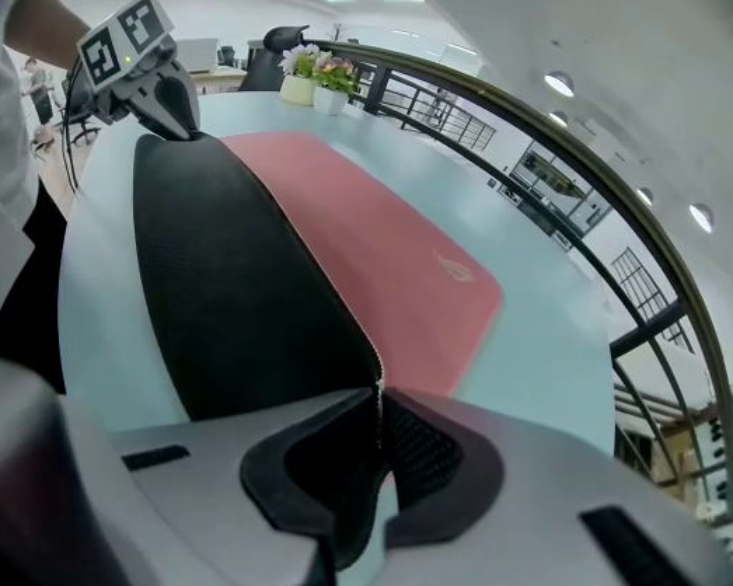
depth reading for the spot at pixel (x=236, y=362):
12.1 cm.
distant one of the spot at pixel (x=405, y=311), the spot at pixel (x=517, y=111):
The spot at pixel (x=517, y=111).
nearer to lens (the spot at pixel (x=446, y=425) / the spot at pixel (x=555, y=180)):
The spot at pixel (x=446, y=425).
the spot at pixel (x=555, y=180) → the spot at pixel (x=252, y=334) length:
725.3 cm.
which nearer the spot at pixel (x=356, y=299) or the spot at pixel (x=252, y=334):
The spot at pixel (x=252, y=334).
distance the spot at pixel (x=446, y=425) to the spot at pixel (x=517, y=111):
78.7 cm.
